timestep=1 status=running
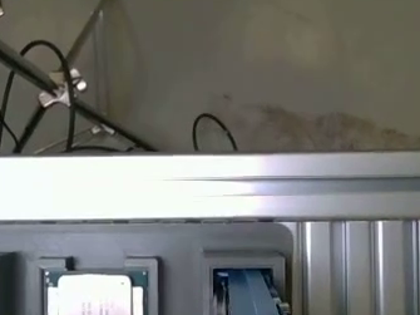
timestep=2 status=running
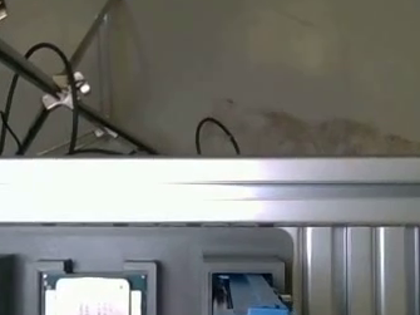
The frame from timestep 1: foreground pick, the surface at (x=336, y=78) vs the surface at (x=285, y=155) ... The surface at (x=285, y=155).
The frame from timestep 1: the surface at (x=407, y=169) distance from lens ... 10.8 inches.
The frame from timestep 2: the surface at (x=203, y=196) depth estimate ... 10.6 inches.
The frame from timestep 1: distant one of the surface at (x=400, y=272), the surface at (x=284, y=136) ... The surface at (x=284, y=136).
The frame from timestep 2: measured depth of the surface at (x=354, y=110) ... 43.6 inches.
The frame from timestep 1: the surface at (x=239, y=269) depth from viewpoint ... 8.7 inches.
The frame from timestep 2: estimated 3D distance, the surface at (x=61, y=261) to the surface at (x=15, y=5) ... 41.0 inches.
